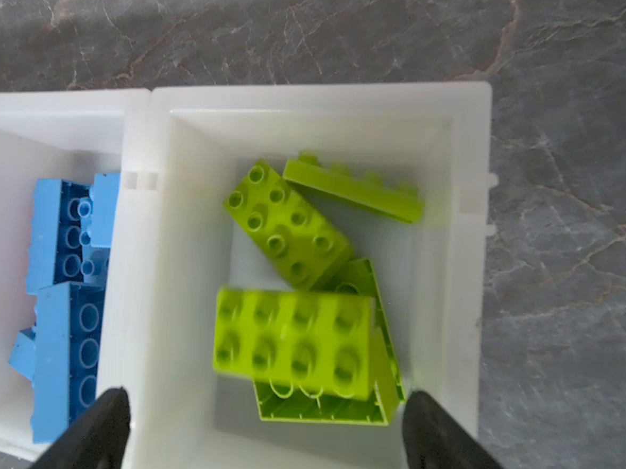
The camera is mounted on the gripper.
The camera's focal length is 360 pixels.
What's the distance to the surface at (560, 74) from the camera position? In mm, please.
182 millimeters
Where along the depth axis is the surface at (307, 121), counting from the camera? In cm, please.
12.7 centimeters
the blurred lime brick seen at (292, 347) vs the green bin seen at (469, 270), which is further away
The blurred lime brick
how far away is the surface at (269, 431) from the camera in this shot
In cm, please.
19.7 centimeters
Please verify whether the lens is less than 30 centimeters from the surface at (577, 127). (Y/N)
Y
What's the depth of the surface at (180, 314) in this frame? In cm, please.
15.0 centimeters
